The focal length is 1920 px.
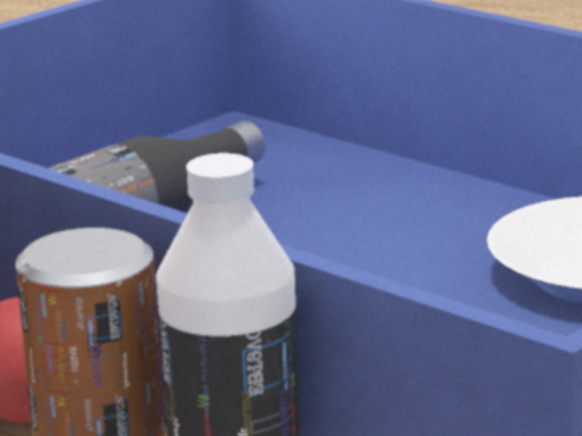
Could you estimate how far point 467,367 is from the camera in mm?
860

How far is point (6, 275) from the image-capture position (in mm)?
1085

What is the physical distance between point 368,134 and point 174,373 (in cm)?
53.3

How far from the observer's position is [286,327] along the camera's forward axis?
2.933ft

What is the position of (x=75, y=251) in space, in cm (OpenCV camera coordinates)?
(-10.4, 1.6, 93.2)

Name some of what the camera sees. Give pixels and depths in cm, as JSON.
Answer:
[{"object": "bottle", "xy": [230, 360], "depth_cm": 88.2}, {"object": "can", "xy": [93, 363], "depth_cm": 92.0}]

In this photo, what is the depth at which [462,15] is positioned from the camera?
1.308 m

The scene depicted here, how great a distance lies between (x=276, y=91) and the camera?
1.456 m

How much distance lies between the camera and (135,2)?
139.1cm

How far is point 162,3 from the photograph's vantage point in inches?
55.59

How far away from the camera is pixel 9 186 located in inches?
41.64

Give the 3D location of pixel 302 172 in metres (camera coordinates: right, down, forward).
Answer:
(0.008, -0.032, 1.364)
